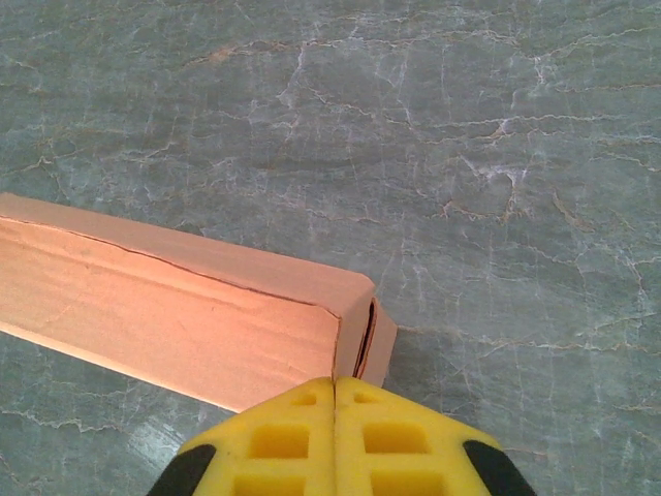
(1) From where the fingers are now, what move reaches the box located at (176, 309)? Give all three directions.
A: right: 1.8 in, then up: 0.2 in, then forward: 1.1 in
B: left: 1.8 in, then up: 0.2 in, then forward: 1.1 in
Solution: B
